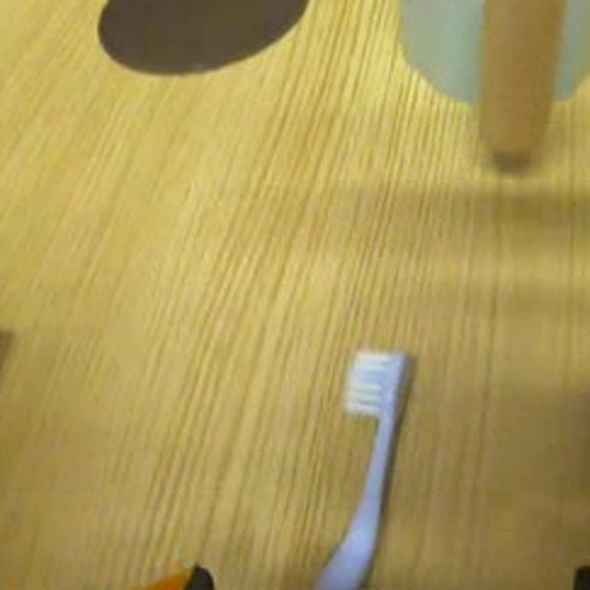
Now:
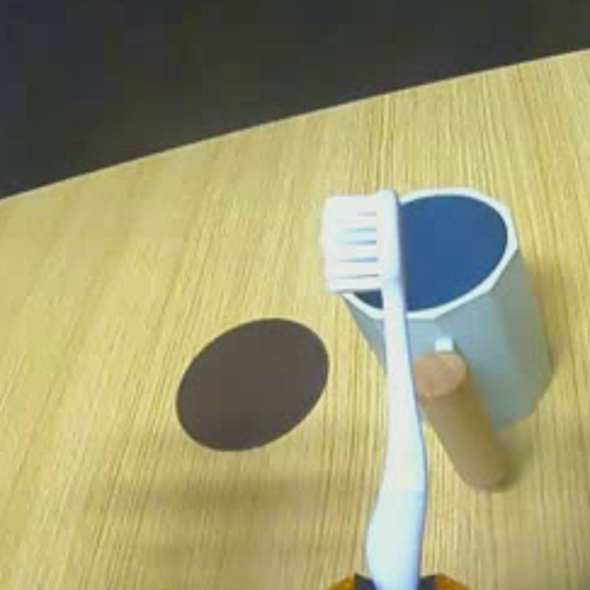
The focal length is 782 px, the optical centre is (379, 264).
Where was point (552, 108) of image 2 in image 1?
out of view
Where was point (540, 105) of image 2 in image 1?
out of view
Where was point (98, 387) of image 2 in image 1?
out of view
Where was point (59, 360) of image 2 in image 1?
out of view
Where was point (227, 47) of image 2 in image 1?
out of view
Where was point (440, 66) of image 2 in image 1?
out of view
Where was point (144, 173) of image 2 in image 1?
out of view
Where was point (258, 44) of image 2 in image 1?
out of view
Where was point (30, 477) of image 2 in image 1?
out of view
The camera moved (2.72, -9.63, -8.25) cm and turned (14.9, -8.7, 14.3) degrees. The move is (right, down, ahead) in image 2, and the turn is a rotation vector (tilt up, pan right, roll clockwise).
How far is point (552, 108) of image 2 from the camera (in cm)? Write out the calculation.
In image 1: out of view, so can't triangulate
Depth by eye: about 52.5 cm
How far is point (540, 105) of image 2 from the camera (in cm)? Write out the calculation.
In image 1: out of view, so can't triangulate
Depth by eye: about 53.3 cm
